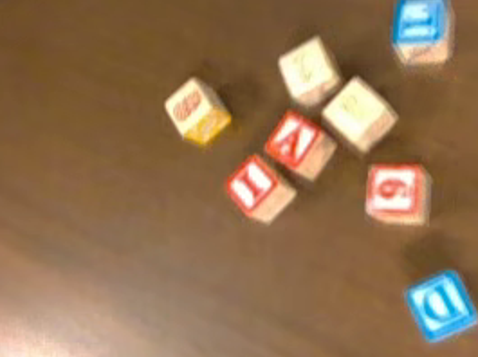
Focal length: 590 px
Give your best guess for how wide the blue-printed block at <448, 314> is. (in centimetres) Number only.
3.1
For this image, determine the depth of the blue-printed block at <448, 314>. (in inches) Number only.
12.3
